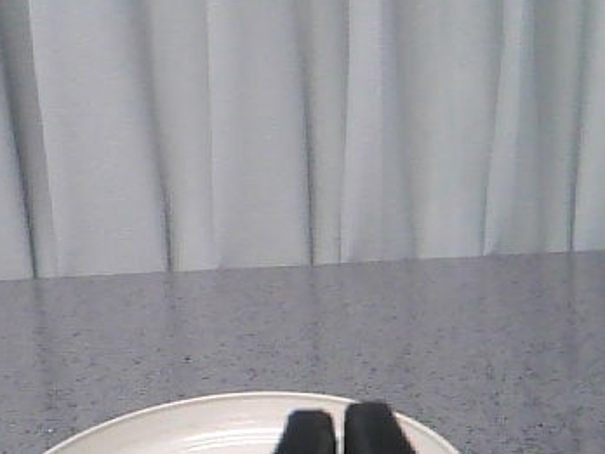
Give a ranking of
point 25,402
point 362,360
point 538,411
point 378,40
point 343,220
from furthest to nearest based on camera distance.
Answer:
1. point 343,220
2. point 378,40
3. point 362,360
4. point 25,402
5. point 538,411

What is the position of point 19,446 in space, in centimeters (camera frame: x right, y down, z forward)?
(-14.8, 11.6, 45.9)

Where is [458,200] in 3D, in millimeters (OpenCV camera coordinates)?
(143, -23, 783)

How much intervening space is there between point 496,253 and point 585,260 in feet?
0.257

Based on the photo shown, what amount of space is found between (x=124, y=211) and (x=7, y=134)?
0.381ft

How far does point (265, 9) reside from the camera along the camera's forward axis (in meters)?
0.733

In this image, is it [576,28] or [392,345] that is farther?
[576,28]

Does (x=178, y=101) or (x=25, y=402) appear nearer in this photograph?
(x=25, y=402)

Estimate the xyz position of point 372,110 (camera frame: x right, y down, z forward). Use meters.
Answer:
(0.061, -0.100, 0.745)

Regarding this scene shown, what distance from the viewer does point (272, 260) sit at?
2.570 ft

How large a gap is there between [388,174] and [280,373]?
282mm

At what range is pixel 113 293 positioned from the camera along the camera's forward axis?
0.723m

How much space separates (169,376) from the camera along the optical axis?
0.542 metres

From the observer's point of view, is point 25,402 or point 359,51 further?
point 359,51

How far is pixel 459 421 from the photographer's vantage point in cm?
45.9

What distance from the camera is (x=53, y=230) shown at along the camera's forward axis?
77.3 centimetres

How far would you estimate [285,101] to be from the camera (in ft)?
2.472

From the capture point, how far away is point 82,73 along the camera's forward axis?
0.735 metres

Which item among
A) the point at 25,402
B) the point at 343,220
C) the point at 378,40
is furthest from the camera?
the point at 343,220

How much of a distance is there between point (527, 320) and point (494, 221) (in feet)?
0.609

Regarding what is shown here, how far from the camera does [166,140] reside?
77.1 centimetres

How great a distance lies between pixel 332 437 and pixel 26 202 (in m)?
0.717

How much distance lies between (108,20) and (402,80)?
0.253 meters
